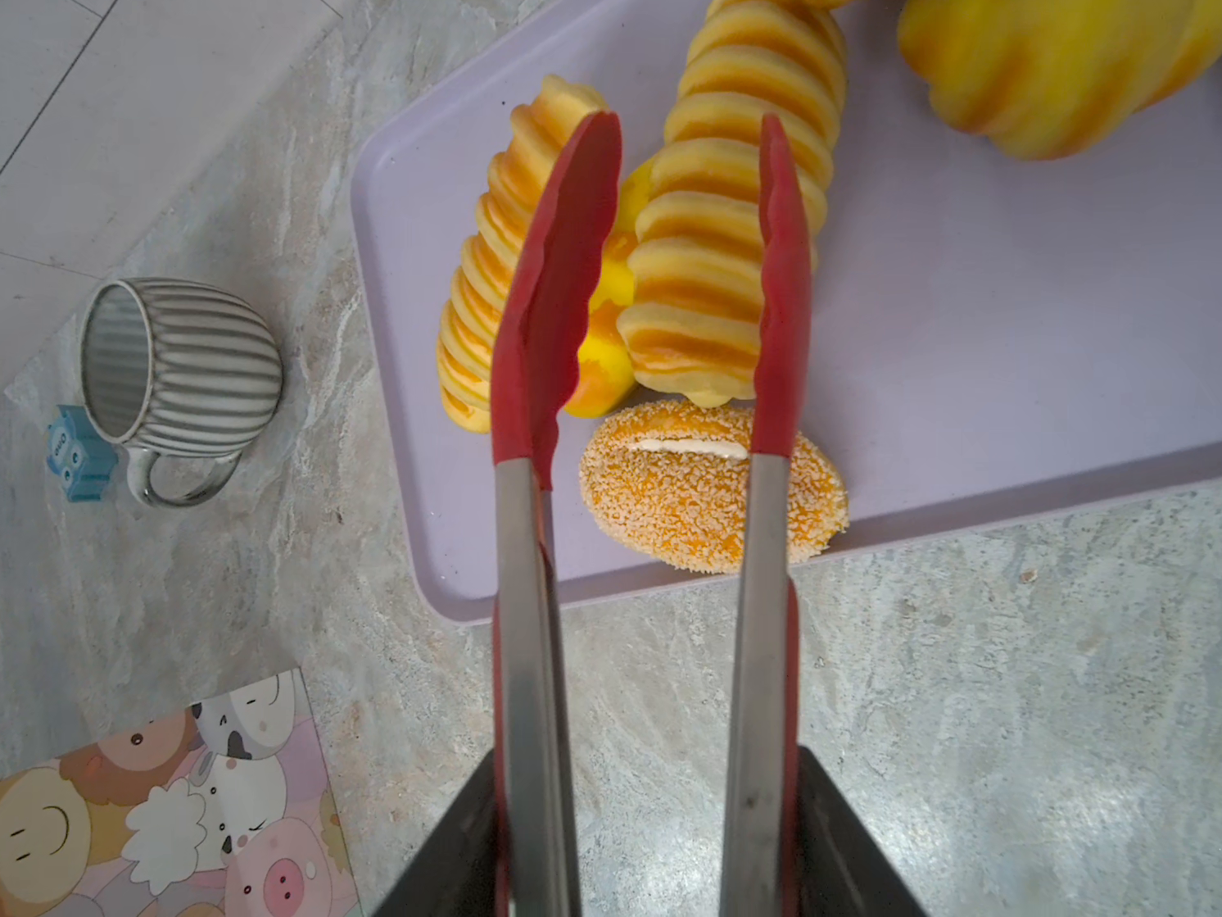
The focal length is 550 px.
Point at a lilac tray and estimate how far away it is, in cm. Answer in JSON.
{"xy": [1080, 317], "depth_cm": 19.5}
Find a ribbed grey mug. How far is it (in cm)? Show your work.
Position in the image: (177, 360)
Opposite edges: (164, 506), (192, 281)
Size in pixels = √((192 - 164)² + (506 - 281)²) = 227 px
True size ≈ 13.1 cm
Distance from the camera = focal length × true size / size in pixels = 550 × 13.1 / 227 = 31.7 cm
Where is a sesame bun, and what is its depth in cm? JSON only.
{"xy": [671, 512], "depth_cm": 20.2}
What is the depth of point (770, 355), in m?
0.099
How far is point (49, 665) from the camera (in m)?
0.505
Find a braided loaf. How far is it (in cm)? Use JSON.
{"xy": [721, 215], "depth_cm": 18.1}
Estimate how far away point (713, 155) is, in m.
0.184
